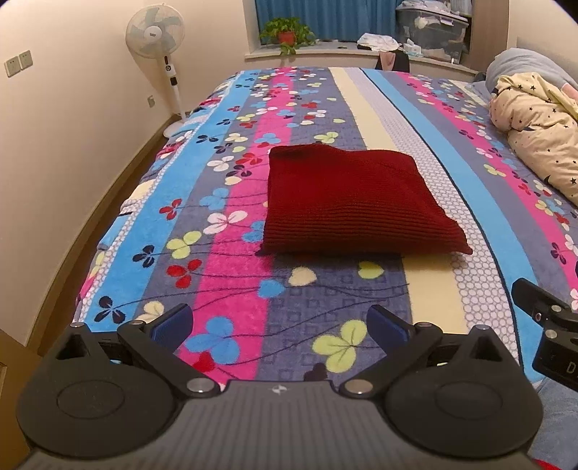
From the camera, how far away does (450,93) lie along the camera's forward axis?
108.5 centimetres

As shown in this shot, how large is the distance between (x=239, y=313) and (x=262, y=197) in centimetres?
26.0

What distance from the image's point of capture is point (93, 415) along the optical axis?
0.04 m

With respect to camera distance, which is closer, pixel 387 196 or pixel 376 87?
pixel 387 196

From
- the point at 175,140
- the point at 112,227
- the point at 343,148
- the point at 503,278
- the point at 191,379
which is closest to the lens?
the point at 191,379

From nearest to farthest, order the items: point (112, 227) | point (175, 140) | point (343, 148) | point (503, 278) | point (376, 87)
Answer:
point (503, 278), point (112, 227), point (343, 148), point (175, 140), point (376, 87)

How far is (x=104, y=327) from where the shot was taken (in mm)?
358

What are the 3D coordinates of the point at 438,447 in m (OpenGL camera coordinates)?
(0.031, -0.041, -0.035)

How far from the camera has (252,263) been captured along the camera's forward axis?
0.43m

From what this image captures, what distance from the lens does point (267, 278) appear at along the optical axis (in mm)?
410

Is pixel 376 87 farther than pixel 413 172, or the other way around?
pixel 376 87

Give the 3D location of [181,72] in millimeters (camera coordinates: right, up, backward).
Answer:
(-801, 1356, -1744)

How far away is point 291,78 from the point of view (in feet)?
3.97

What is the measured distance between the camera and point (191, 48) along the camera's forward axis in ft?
5.28

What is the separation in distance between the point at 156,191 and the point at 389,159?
526 millimetres

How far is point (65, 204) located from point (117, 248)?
1.00 metres

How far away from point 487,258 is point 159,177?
0.76 m

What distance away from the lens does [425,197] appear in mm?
402

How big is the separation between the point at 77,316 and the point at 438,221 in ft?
2.09

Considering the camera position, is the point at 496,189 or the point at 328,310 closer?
the point at 328,310

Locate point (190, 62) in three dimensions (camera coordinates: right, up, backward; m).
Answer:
(-0.714, 1.416, -1.698)

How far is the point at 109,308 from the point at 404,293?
18.83 inches

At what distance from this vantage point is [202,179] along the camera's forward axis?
24.21 inches
